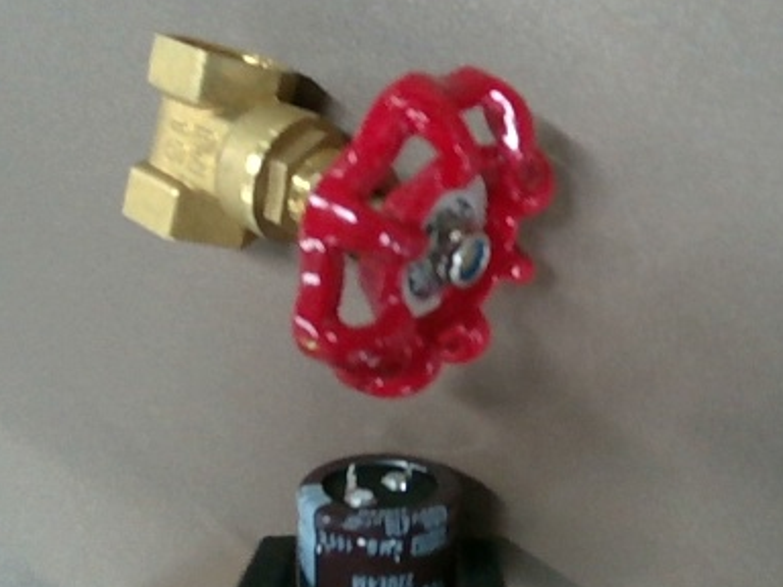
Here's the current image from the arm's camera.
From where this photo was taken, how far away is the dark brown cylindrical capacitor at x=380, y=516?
From the lens, the dark brown cylindrical capacitor at x=380, y=516 is about 13.4 cm away.

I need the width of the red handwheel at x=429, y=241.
The width of the red handwheel at x=429, y=241 is 4.8 cm.

